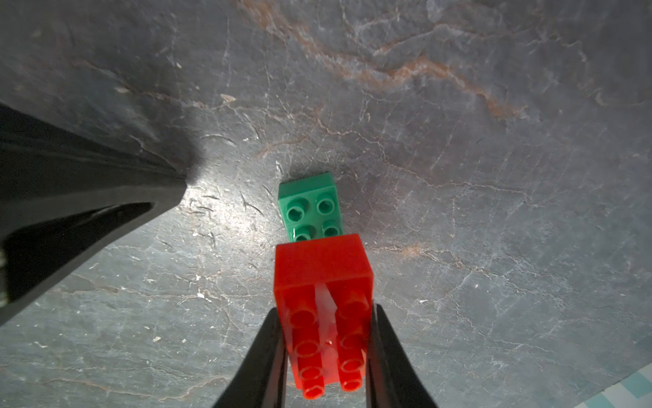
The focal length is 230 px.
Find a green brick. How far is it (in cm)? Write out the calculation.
Pixel: (309, 203)
Edge pixels: (281, 213), (338, 202)
Size in pixels = √((338 - 281)² + (213 - 202)²) = 58 px
Physical size ≈ 3.1 cm
Distance from the camera = focal length × physical size / size in pixels = 230 × 3.1 / 58 = 12.3 cm
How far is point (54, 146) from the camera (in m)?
0.069
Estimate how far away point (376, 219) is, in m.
0.154
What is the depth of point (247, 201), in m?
0.137
